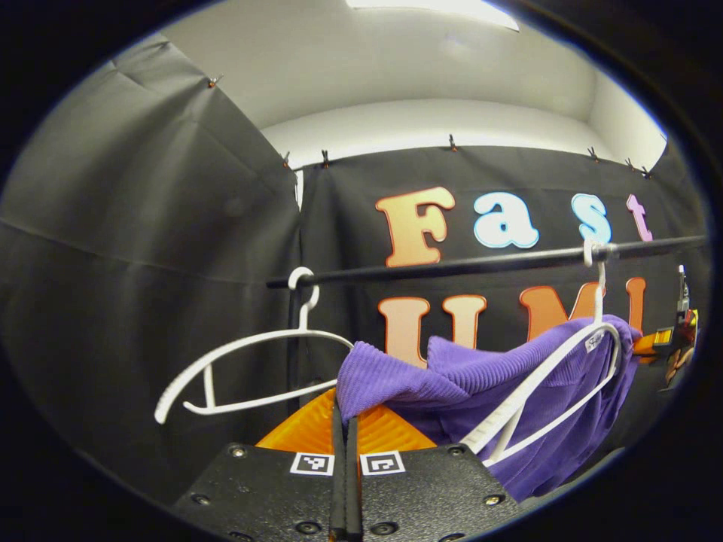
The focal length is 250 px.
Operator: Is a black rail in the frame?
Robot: Yes
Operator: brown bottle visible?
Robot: No
